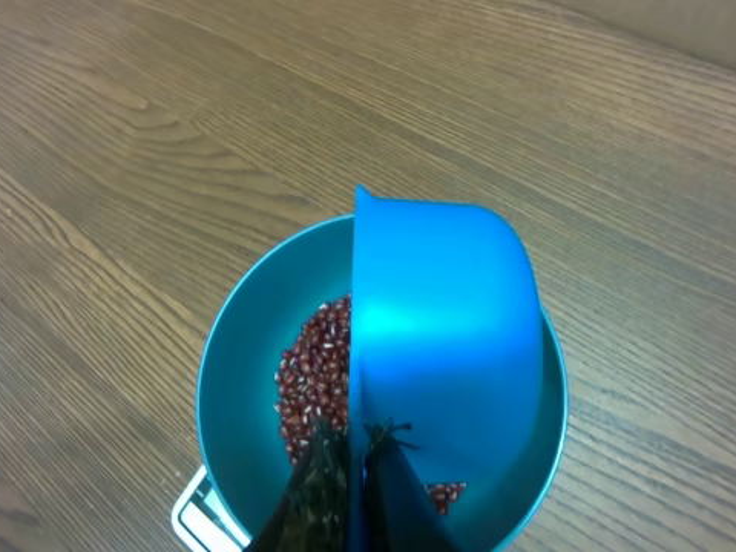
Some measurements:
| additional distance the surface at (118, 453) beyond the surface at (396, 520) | 0.274 m |
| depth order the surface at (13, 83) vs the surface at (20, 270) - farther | the surface at (13, 83) |
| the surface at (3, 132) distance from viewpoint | 0.452 m |
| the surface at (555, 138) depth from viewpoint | 0.367 m |
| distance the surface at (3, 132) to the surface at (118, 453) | 0.324 m |
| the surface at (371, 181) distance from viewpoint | 0.377 m |
